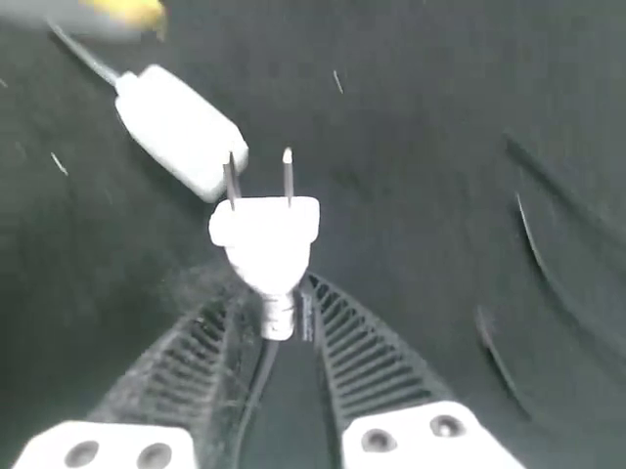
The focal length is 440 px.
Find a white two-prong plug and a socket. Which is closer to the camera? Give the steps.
White two-prong plug: at (264, 234), depth ~ 10.6 cm
Socket: at (181, 127), depth ~ 19.2 cm
Depths: 10.6 < 19.2
Answer: white two-prong plug
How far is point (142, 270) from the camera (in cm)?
19.8
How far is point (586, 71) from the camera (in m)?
0.277
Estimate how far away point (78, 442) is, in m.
0.072
